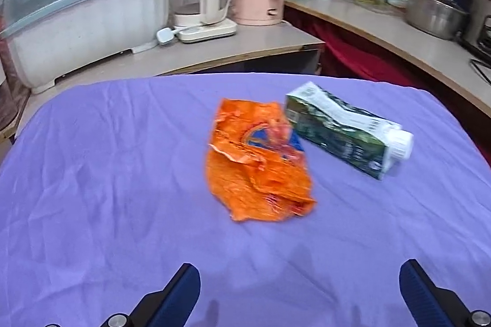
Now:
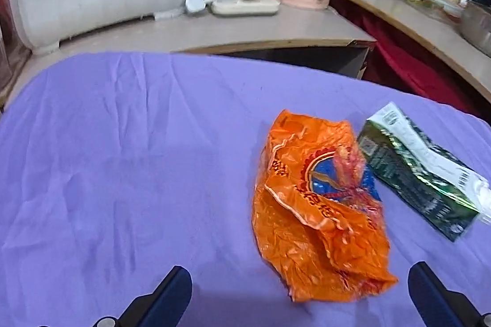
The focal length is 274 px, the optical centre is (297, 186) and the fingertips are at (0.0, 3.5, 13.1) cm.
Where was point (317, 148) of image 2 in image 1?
[253, 122]
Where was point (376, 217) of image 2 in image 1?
[297, 161]
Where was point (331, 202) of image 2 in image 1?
[254, 148]
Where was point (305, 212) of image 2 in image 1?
[233, 153]
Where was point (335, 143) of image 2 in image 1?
[267, 117]
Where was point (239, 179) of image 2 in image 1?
[200, 151]
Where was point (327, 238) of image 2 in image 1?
[251, 169]
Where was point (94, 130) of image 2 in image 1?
[95, 135]
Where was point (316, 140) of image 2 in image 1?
[252, 117]
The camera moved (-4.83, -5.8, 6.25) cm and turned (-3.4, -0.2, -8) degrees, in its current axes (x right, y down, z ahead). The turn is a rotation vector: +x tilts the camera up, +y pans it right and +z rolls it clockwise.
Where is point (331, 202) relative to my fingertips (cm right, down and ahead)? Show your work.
Same point in image 1: (254, 148)
Lens distortion: small
With the camera's turn undone = (254, 148) rotated by (3.4, 0.2, 8) degrees = (261, 126)
Shift in y = 126 − 202 = -76 px
Pixels from centre = 126 − 186 = -60 px
Depth = (focal length × move down − pixels from centre × move ahead) / shift = (274 × (-5.8) − (-60) × 6.25) / (-76) = (-1589.2 − (-375)) / (-76) = -1214.2 / (-76) = 16.0 cm
Right of the camera = (x − centre x) × depth / focal length = (331 − 297) × 16.0 / 274 = 2.0 cm
Down from the camera = (y − centre y) × depth / focal length = (202 − 186) × 16.0 / 274 = 0.9 cm
From the fingertips = (right, down, depth) − fingertips = (2.0, 0.9, 16.0) − (0.0, 3.5, 13.1) = (2.0, -2.6, 2.9) cm
If I closed now, would that point be between the fingertips? no
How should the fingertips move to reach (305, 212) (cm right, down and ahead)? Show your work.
Same point in image 1: (233, 153)
Lens distortion: small
With the camera's turn undone = (233, 153) rotated by (3.4, 0.2, 8) degrees = (240, 128)
Shift in y = 128 − 212 = -84 px
Pixels from centre = 128 − 186 = -58 px
Depth = (focal length × move down − pixels from centre × move ahead) / shift = (274 × (-5.8) − (-58) × 6.25) / (-84) = (-1589.2 − (-362.5)) / (-84) = -1226.7 / (-84) = 14.6 cm
Right of the camera = (x − centre x) × depth / focal length = (305 − 297) × 14.6 / 274 = 0.4 cm
Down from the camera = (y − centre y) × depth / focal length = (212 − 186) × 14.6 / 274 = 1.4 cm
From the fingertips = (right, down, depth) − fingertips = (0.4, 1.4, 14.6) − (0.0, 3.5, 13.1) = (0.4, -2.1, 1.5) cm
If I closed now, would that point be between the fingertips? no
